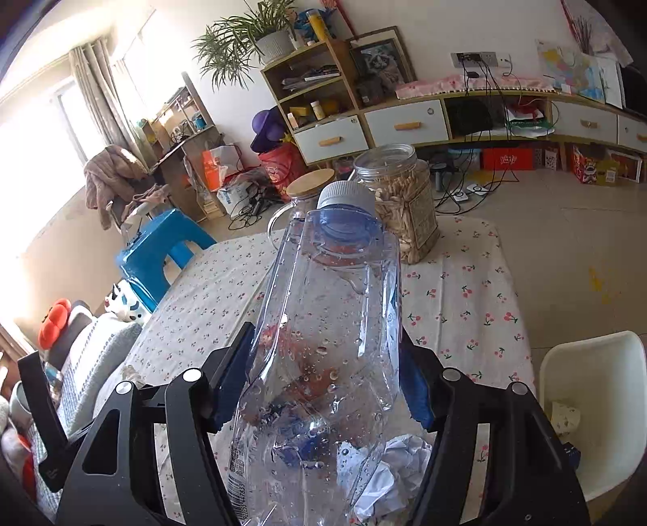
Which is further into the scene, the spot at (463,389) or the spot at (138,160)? The spot at (138,160), it's more distant.
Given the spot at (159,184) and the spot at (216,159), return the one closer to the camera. The closer one is the spot at (216,159).
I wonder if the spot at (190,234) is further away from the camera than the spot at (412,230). Yes.
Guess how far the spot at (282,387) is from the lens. Around 8.3 cm.
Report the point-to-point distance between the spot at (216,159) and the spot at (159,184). Best guess: 81.8 cm.
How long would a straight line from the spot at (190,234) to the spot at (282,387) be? Just about 81.8 cm.
